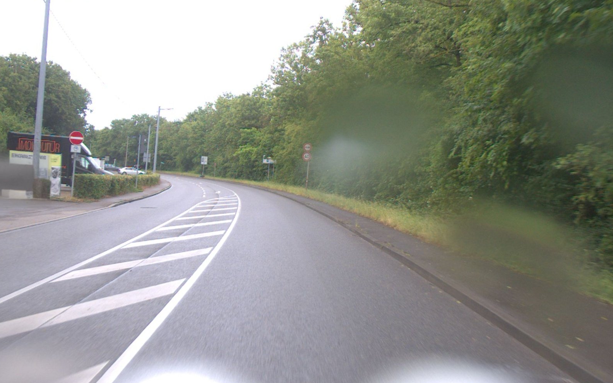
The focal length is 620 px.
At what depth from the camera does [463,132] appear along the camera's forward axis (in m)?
15.3

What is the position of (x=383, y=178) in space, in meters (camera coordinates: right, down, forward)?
(3.47, -0.54, 28.21)

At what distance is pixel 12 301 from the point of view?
24.8 feet

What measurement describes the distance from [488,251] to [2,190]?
22.7m

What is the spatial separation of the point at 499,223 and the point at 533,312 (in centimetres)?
1073

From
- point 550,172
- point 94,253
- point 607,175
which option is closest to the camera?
point 607,175

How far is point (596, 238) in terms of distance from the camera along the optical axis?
436 inches

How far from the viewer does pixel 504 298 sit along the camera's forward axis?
750 centimetres

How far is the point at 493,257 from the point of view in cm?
1138

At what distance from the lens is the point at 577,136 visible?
1078 cm

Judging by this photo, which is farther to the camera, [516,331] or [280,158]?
[280,158]

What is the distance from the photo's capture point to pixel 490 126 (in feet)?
46.0

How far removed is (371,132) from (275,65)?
45.7 m

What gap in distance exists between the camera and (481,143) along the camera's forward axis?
49.0ft

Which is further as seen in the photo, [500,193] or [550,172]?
[500,193]

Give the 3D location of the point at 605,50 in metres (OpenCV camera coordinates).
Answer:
(3.66, -1.64, 7.63)

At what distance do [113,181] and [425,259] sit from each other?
2623 centimetres

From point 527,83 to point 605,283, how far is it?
13.0 ft

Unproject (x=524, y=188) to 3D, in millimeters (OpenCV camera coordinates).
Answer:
(5026, -57, 14430)

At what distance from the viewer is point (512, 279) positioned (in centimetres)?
899

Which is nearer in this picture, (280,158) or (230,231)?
(230,231)

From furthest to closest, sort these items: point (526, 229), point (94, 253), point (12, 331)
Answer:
1. point (526, 229)
2. point (94, 253)
3. point (12, 331)

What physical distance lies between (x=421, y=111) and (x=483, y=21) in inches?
468
